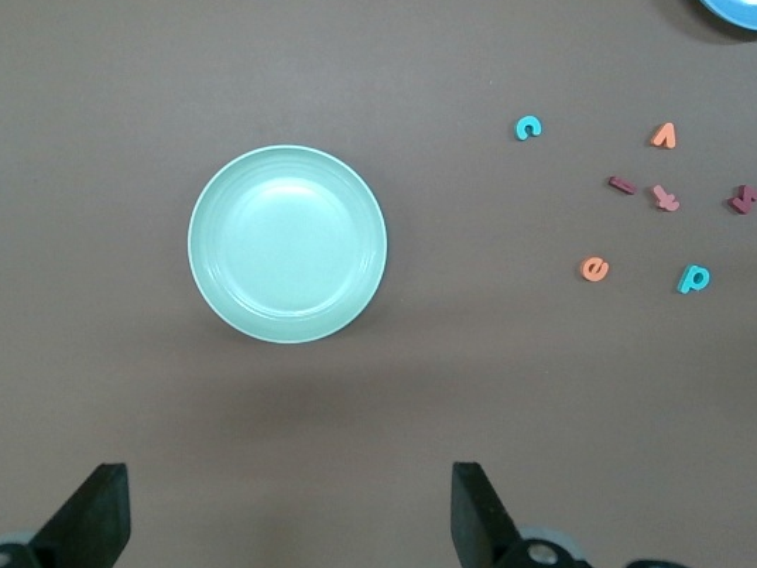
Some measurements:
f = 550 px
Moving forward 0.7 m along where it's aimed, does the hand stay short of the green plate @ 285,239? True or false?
false

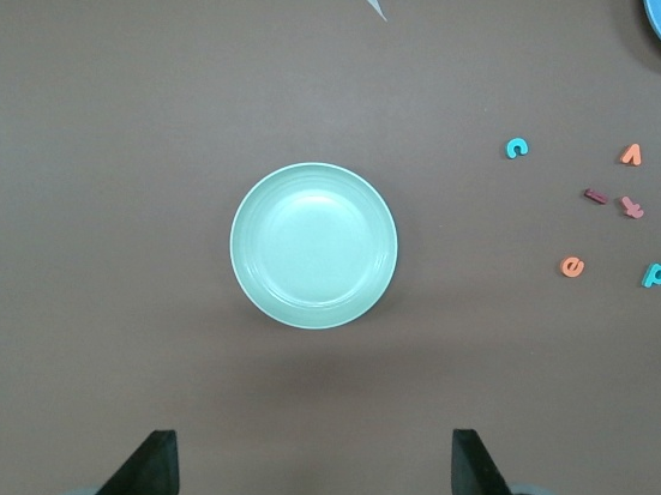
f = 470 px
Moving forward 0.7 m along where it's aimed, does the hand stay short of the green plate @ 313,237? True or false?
false

